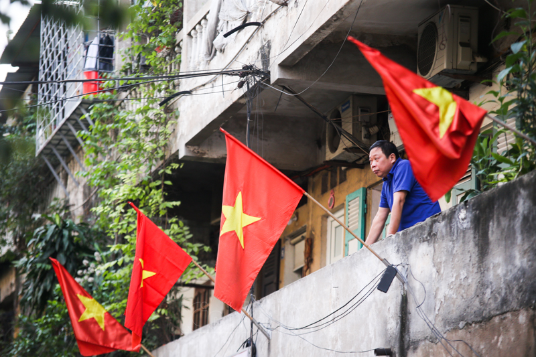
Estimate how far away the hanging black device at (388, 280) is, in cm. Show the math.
Edges: (393, 266), (380, 291)
Actual size ~ 21.2 cm
Apparent size = sqrt((393 - 380)**2 + (291 - 266)**2) = 28 px
Focal length ~ 1400 px
Distance = focal length * actual size / apparent size = 1400 * 21.2 / 28 = 1060.0 cm
